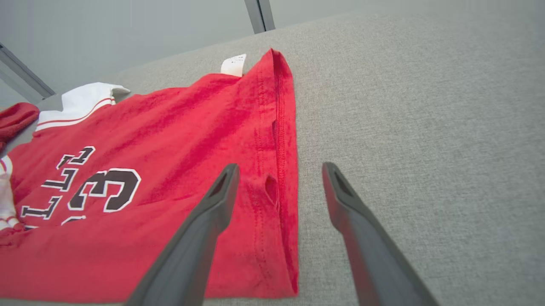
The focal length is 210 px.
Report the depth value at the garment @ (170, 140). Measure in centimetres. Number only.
21.9
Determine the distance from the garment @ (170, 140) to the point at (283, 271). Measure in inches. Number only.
6.7
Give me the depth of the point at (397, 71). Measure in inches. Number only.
8.5
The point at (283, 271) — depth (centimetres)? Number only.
12.3
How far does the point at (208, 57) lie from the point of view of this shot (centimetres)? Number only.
35.4
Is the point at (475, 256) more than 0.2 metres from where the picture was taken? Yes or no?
No
